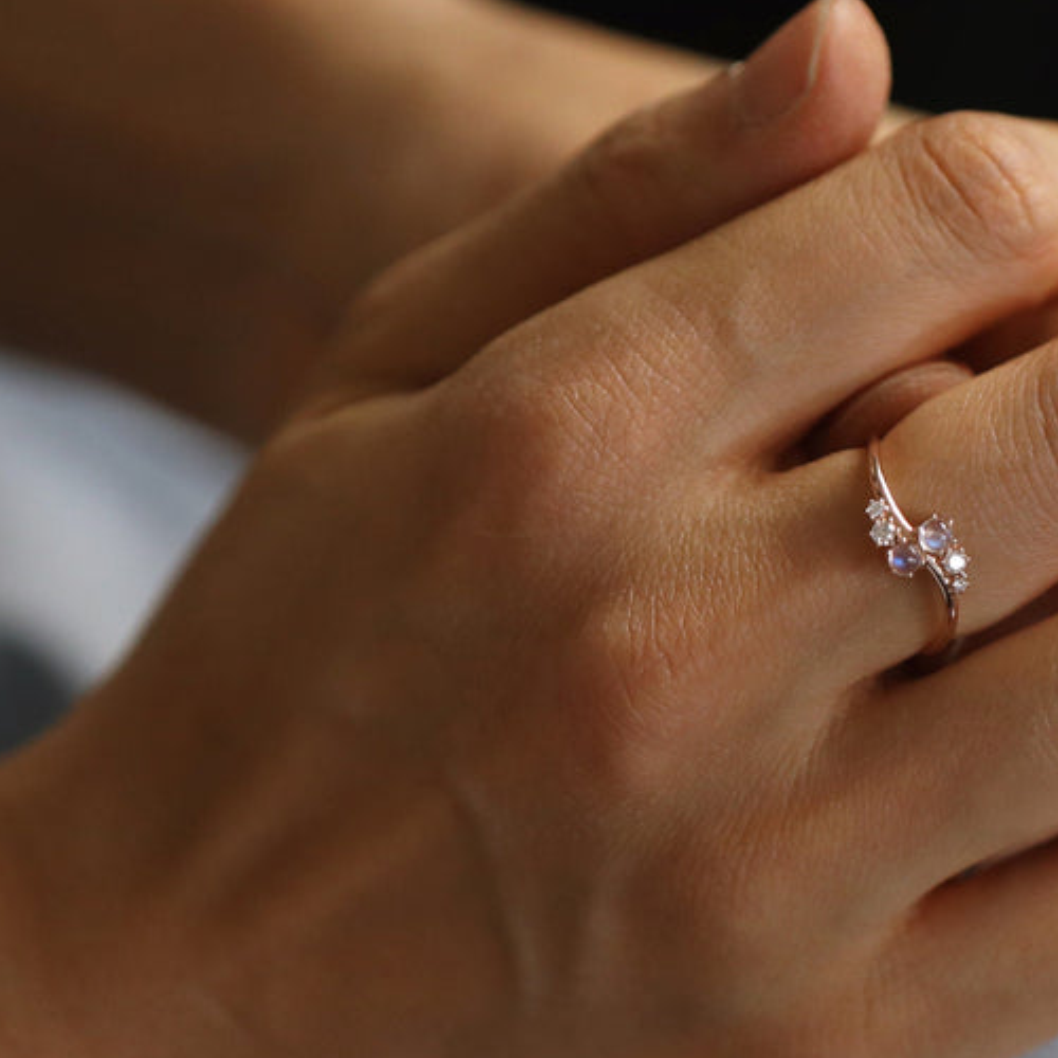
Query: What is the distance between the camera and the ring at (919, 555)?
Result: 24.7 cm
Query: Between the ring at (919, 555) and point (511, 53), how far is it?
Result: 11.5 cm
Query: Tell me the distance between point (375, 587) and point (760, 263).
Result: 4.0 cm
Query: State how much farther from the camera point (511, 53) is than point (760, 263).
Result: 8.5 cm
